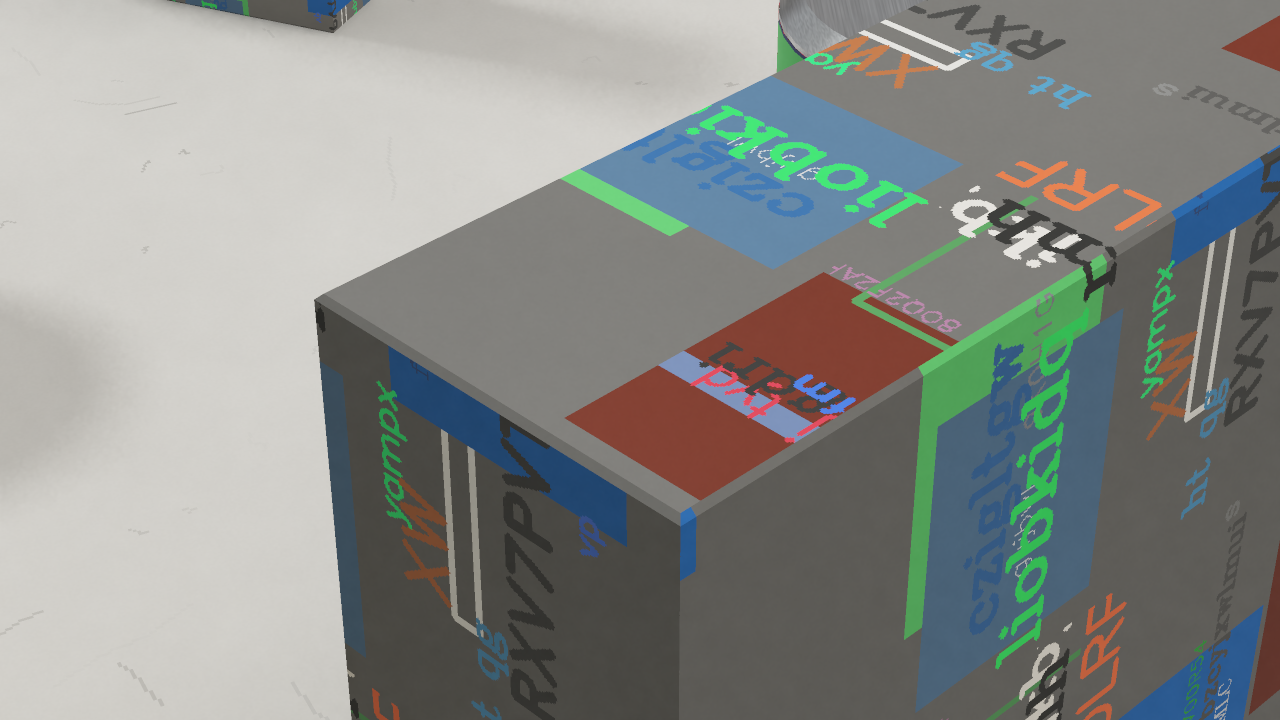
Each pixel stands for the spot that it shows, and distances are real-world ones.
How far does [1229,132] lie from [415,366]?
10.9 centimetres

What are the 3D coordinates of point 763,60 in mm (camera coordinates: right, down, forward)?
(33, -80, 683)

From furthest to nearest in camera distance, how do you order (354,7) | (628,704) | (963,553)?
(354,7) → (963,553) → (628,704)

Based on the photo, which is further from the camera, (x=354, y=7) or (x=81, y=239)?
(x=354, y=7)

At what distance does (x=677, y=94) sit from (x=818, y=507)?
409 mm

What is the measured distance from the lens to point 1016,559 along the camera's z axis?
305 mm

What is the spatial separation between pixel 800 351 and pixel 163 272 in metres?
0.347

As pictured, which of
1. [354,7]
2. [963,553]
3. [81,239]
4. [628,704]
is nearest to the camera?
[628,704]

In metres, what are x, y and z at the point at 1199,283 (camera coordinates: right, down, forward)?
(0.068, -0.009, 0.310)

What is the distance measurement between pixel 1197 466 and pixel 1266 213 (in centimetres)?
3.6

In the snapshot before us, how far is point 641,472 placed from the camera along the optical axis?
257 millimetres

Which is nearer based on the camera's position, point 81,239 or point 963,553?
point 963,553

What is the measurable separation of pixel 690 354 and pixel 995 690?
70 millimetres

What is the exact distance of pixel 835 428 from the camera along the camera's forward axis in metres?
0.264

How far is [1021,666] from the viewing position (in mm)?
318

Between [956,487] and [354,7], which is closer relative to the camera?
[956,487]

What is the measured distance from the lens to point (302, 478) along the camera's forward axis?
53.0 centimetres

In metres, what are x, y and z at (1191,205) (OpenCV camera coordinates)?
(0.065, -0.018, 0.301)

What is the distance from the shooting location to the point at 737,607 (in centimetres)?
26.5

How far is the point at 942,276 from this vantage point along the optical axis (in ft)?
0.943

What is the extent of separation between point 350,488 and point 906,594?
66 mm

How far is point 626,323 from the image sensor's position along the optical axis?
28.0cm

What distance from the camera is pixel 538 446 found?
0.264 metres
